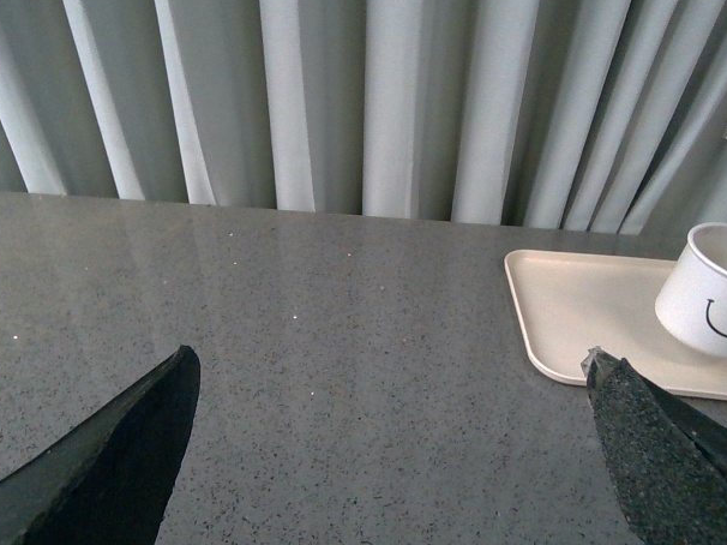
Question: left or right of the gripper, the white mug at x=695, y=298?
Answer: Right.

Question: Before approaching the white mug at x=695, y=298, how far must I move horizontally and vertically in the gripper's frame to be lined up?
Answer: Right 0.276 m / down 0.147 m.

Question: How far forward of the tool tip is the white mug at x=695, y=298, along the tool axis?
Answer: About 0.242 m.

